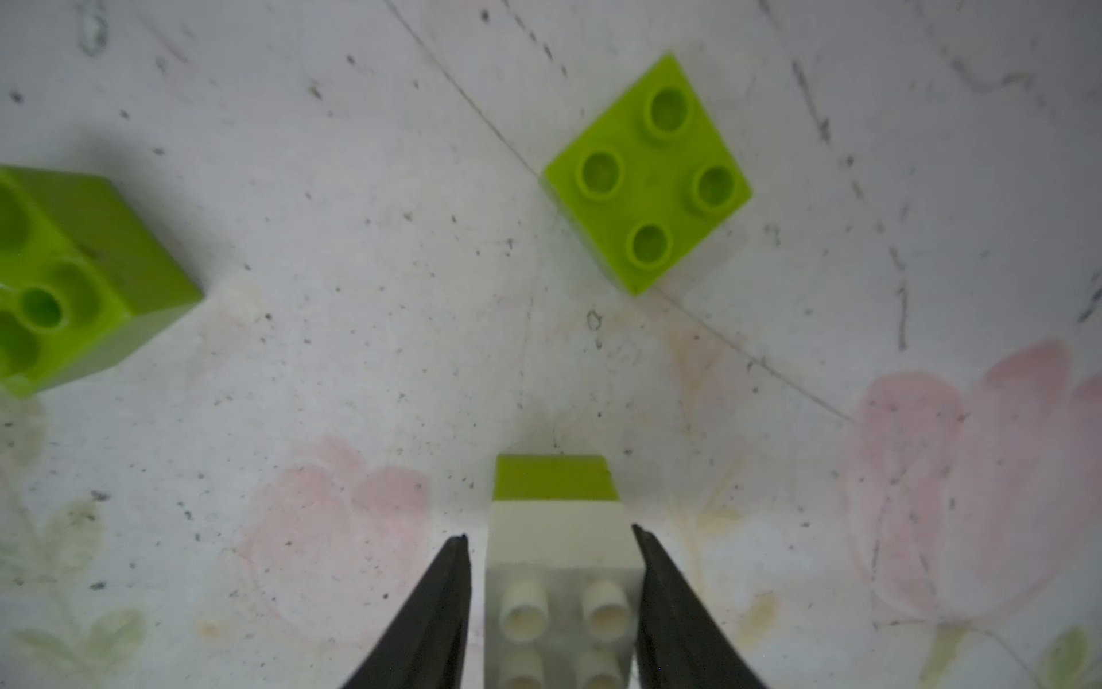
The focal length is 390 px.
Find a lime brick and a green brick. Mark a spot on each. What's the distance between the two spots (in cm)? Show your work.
Lime brick: pixel (530, 477), depth: about 10.3 cm
Green brick: pixel (648, 182), depth: about 7.9 cm
Difference in the image plane: about 6.9 cm
Depth difference = 10.3 - 7.9 = 2.4 cm
Total distance = sqrt(difference in the image plane^2 + depth difference^2) = sqrt(6.9^2 + 2.4^2) = 7.3 cm
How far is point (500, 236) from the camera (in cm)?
9.8
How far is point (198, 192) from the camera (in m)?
0.091
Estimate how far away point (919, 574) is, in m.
0.135
